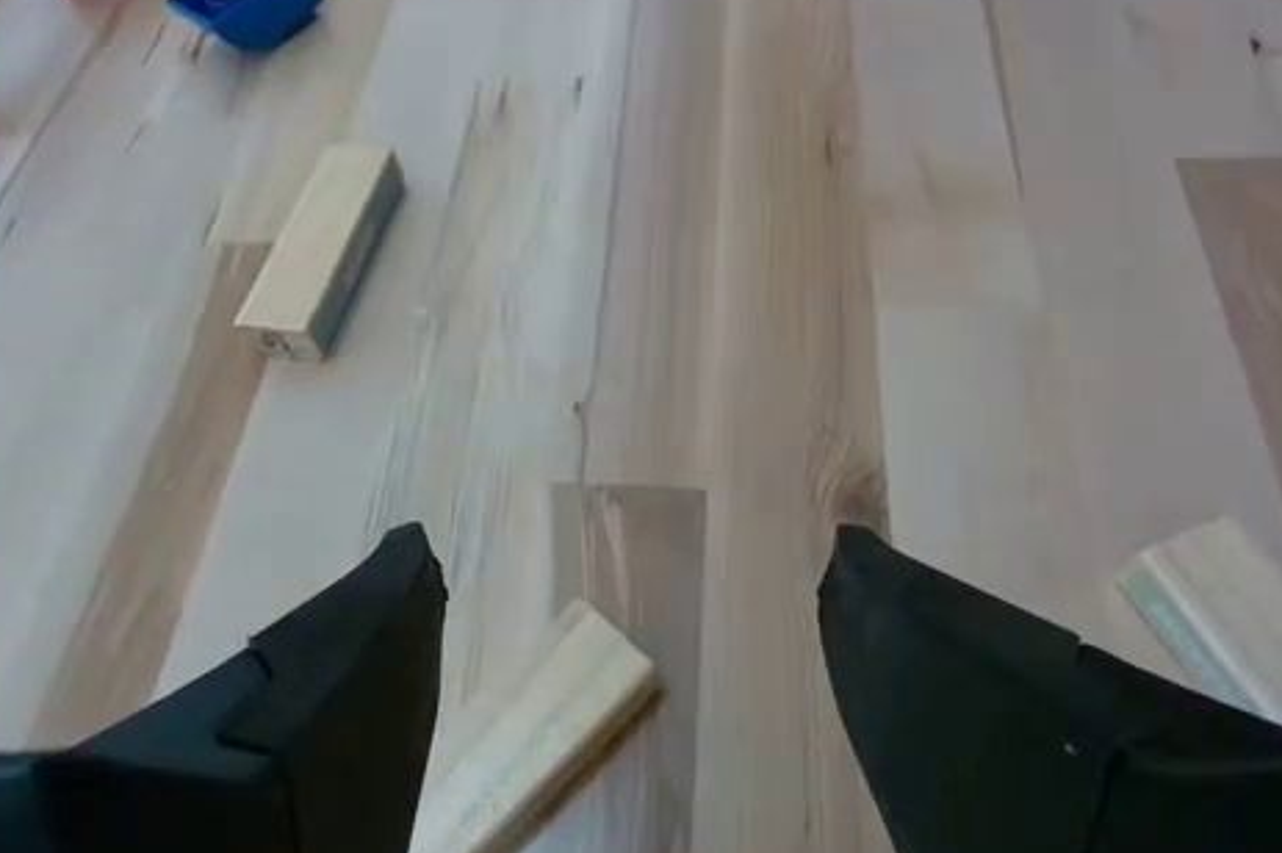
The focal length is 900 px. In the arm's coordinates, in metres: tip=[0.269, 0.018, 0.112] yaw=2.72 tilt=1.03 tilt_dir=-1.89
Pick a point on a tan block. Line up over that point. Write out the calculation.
Tan block: pixel (535, 740)
Going straight down, the gripper lands at: (669, 805)
Gap right in the picture ≈ -0.026 m
Gap up in the picture ≈ 0.010 m
Picture right, in the arm's axes = (cos(yaw), sin(yaw)) = (cos(2.72), sin(2.72)) = (-0.912, 0.409)
Picture up, in the arm's axes = (-sin(yaw), cos(yaw)) = (-0.409, -0.912)
Move = gap right · picture right + gap up · picture up = -0.026 · (-0.912, 0.409) + 0.010 · (-0.409, -0.912) = (0.020, -0.020) m
New position = tip + move = (0.269, 0.018) + (0.020, -0.020) = (0.289, -0.002) m
Distance to move = √(0.020² + (-0.020)²) = 0.028 m
Lined up before the move (within 0.02 m)? 0.028 ≥ 0.02, so no
